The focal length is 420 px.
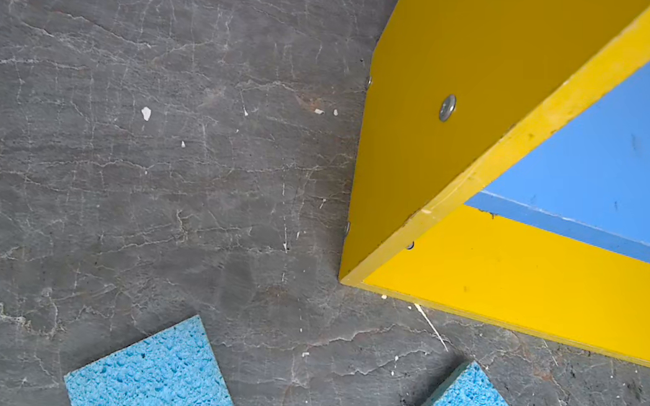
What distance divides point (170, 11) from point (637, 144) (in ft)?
1.064

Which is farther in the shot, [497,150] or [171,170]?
[171,170]

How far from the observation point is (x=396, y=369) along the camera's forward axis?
0.272 meters

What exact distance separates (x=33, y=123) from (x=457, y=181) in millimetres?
273

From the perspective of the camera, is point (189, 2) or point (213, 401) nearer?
point (213, 401)

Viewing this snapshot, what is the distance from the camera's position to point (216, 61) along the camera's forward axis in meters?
0.333

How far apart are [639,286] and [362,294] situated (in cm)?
23.3

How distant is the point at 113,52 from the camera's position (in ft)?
1.021

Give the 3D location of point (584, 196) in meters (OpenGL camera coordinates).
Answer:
(0.107, 0.002, -0.179)

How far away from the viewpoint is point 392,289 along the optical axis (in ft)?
0.925

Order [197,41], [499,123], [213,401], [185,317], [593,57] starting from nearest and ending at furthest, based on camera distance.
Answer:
[593,57], [499,123], [213,401], [185,317], [197,41]

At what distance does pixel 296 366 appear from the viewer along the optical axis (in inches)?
10.07

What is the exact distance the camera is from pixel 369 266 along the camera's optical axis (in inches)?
9.86

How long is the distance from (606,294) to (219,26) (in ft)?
1.202

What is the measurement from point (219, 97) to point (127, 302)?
0.515ft

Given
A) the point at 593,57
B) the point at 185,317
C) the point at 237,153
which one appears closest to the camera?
the point at 593,57

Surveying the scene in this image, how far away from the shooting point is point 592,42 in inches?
4.35

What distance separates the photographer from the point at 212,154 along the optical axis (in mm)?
300

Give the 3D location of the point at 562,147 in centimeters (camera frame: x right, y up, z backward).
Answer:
(10.1, 2.1, -18.6)

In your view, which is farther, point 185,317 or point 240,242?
point 240,242

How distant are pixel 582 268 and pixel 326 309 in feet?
0.690

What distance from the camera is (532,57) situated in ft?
0.440

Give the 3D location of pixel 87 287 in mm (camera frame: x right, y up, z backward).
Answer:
(-144, -48, -241)
